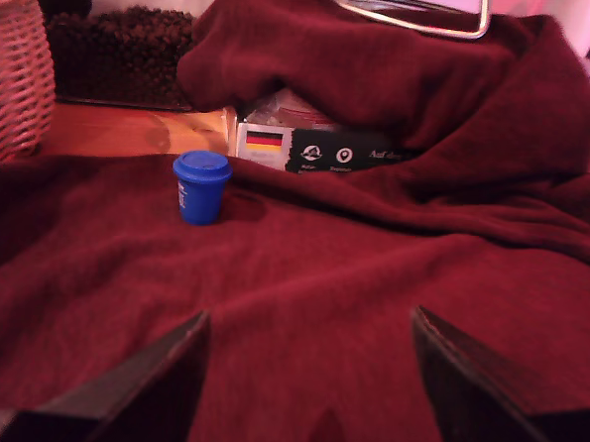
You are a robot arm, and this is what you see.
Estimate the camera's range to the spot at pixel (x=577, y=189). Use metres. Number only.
0.349

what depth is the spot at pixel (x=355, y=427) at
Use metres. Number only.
0.191

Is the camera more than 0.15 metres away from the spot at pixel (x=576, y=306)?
yep

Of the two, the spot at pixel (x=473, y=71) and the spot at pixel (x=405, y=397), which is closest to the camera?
spot at pixel (x=405, y=397)

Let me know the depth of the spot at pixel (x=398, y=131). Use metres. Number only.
0.325

